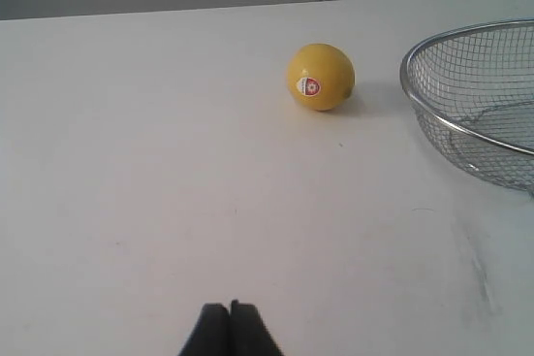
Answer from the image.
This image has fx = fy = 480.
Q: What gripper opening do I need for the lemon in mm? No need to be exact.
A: 58 millimetres
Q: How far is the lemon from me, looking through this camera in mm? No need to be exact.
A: 413 millimetres
